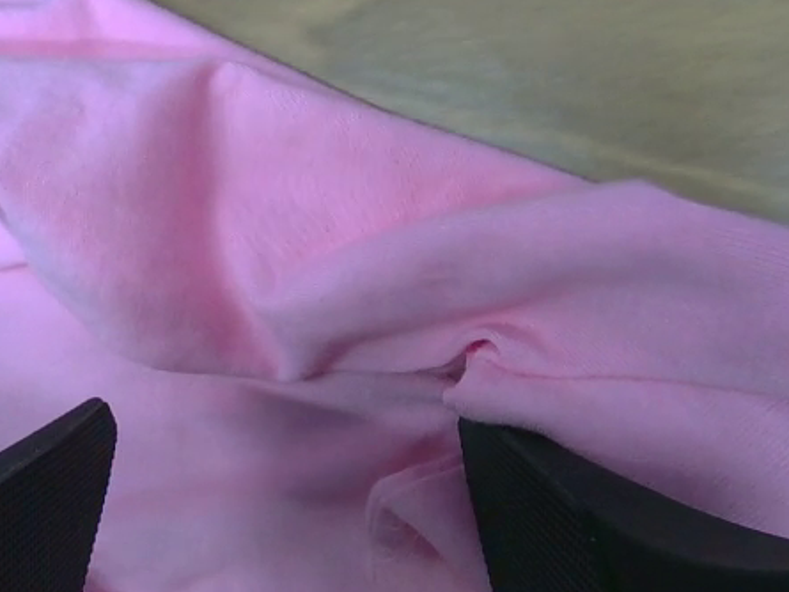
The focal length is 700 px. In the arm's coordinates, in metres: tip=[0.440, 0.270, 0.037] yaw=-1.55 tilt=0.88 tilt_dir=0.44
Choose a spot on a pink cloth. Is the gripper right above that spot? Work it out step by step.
Pink cloth: pixel (29, 197)
Going straight down, the gripper lands at: (316, 399)
Error right in the image: about -0.058 m
Error up in the image: about 0.047 m
Image right, in the arm's axes = (cos(yaw), sin(yaw)) = (cos(-1.55), sin(-1.55)) = (0.021, -1.000)
Image up, in the arm's axes = (-sin(yaw), cos(yaw)) = (1.000, 0.021)
Move = error right * image right + error up * image up = -0.058 * (0.021, -1.000) + 0.047 * (1.000, 0.021) = (0.046, 0.059) m
New position = tip + move = (0.440, 0.270) + (0.046, 0.059) = (0.486, 0.329) m
Length of the move = sqrt(0.046^2 + 0.059^2) = 0.075 m
Lined up (within 0.02 m)? 0.075 >= 0.02, so no
